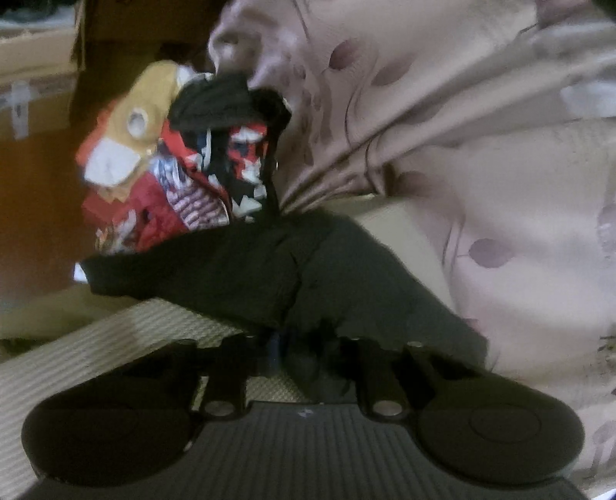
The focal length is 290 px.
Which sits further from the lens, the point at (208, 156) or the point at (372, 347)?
the point at (208, 156)
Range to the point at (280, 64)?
48.1 centimetres
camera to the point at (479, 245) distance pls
39.8 centimetres
